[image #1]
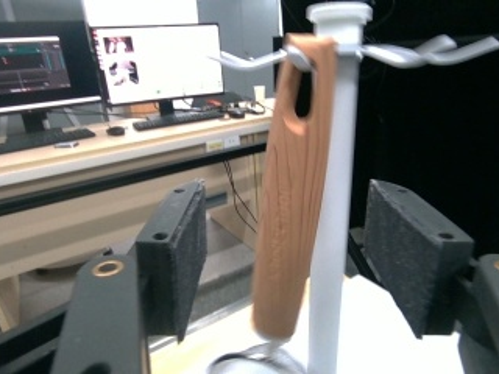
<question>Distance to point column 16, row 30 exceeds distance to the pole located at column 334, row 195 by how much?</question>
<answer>116.8 cm</answer>
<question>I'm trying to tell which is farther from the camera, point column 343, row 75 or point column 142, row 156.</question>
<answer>Point column 142, row 156</answer>
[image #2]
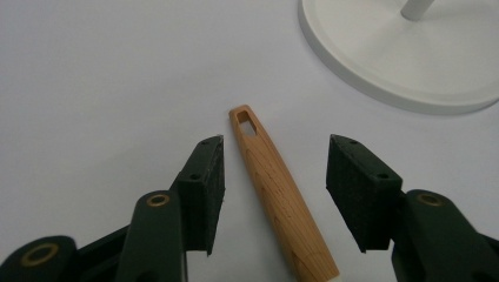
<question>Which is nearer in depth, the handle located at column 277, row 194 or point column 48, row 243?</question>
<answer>Point column 48, row 243</answer>
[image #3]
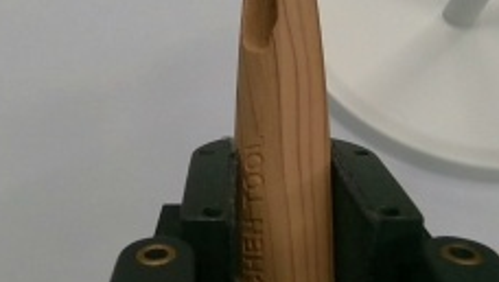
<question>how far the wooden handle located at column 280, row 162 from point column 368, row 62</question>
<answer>19.2 cm</answer>
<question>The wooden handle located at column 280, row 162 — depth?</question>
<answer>8.9 cm</answer>
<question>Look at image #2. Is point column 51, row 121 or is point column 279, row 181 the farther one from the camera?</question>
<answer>Point column 51, row 121</answer>
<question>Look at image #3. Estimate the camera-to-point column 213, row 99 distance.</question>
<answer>25.4 cm</answer>
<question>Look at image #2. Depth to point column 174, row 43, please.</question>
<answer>21.6 cm</answer>
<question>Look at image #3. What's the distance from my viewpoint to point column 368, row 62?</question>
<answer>26.5 cm</answer>
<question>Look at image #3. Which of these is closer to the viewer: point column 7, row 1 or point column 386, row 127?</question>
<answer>Point column 386, row 127</answer>
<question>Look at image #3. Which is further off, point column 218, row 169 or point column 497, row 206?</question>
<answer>Point column 497, row 206</answer>
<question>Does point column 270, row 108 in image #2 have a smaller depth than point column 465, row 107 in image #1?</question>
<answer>Yes</answer>
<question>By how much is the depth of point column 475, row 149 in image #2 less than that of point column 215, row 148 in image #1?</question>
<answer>132.0 cm</answer>
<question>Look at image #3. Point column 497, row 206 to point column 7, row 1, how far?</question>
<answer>29.6 cm</answer>
